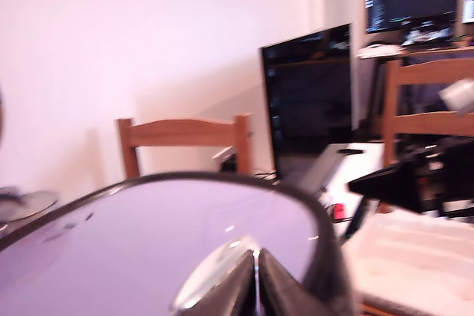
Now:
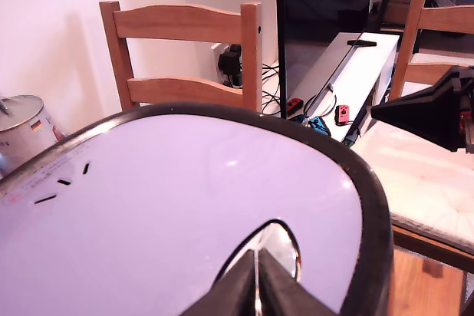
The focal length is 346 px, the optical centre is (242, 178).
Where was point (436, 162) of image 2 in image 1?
[433, 252]
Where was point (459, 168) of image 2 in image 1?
[459, 256]
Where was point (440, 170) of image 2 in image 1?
[439, 259]
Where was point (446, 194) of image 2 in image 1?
[449, 282]
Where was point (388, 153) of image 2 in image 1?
[385, 244]
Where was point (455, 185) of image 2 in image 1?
[456, 273]
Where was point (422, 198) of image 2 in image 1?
[425, 286]
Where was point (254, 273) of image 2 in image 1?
on the gripper
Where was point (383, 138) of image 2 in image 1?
[380, 231]
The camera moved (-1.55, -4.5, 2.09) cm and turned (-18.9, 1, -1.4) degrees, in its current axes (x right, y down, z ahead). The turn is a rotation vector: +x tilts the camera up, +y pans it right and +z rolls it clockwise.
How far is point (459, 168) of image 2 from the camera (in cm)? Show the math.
In image 1: (459, 256)
Lens distortion: small
Without the rotation = (459, 256) rotated by (18.9, -1, 1.4) degrees = (446, 145)
Parallax in y = 145 − 168 = -23 px
Pixels from centre = 145 − 178 = -33 px
Depth = (focal length × move down − pixels from centre × move ahead) / parallax = (346 × (-4.5) − (-33) × 2.09) / (-23) = (-1557 − (-68.97)) / (-23) = -1488.03 / (-23) = 64.7 cm
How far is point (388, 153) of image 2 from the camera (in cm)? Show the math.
In image 1: (385, 244)
Lens distortion: small
Without the rotation = (385, 244) rotated by (18.9, -1, 1.4) degrees = (376, 132)
Parallax in y = 132 − 153 = -21 px
Pixels from centre = 132 − 178 = -46 px
Depth = (focal length × move down − pixels from centre × move ahead) / parallax = (346 × (-4.5) − (-46) × 2.09) / (-21) = (-1557 − (-96.14)) / (-21) = -1460.86 / (-21) = 69.6 cm
